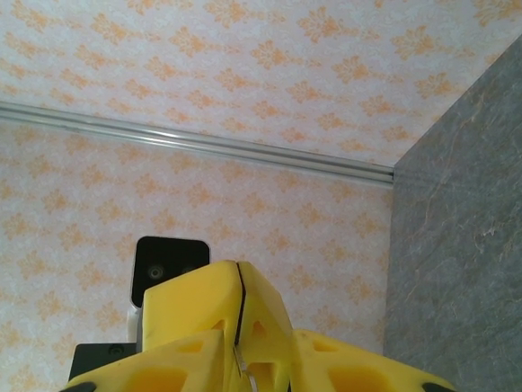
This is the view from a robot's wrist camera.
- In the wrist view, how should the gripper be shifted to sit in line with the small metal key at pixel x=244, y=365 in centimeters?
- 0.4 cm left and 0.9 cm down
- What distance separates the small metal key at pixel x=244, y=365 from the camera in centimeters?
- ~9.8 cm
